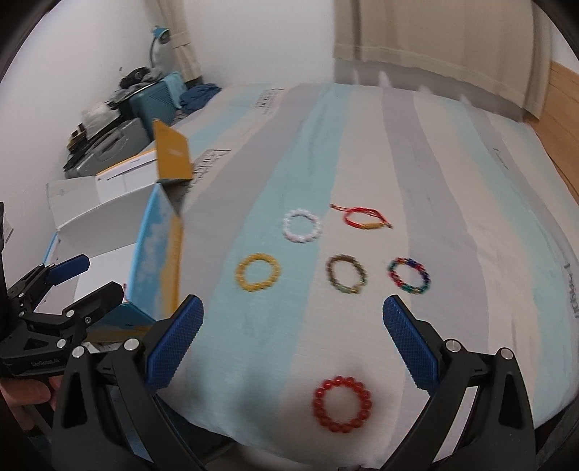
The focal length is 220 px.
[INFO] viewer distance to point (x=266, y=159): 22.0 inches
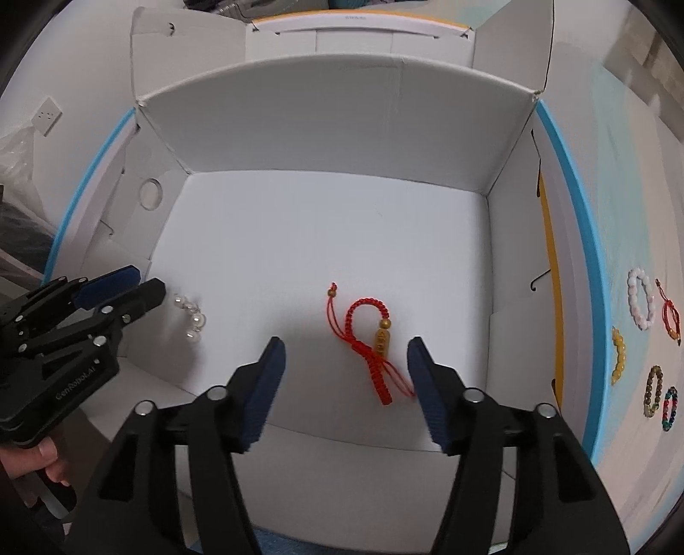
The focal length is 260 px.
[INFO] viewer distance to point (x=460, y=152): 7.0 inches
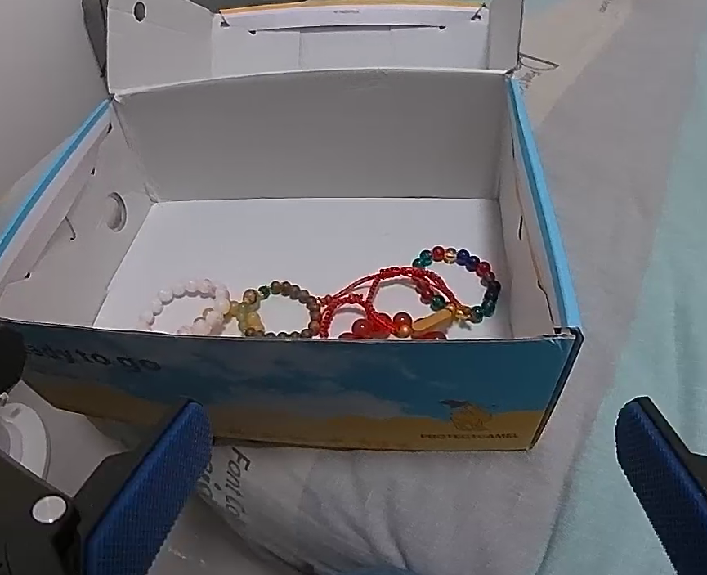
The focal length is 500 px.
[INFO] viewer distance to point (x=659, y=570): 8.1 inches
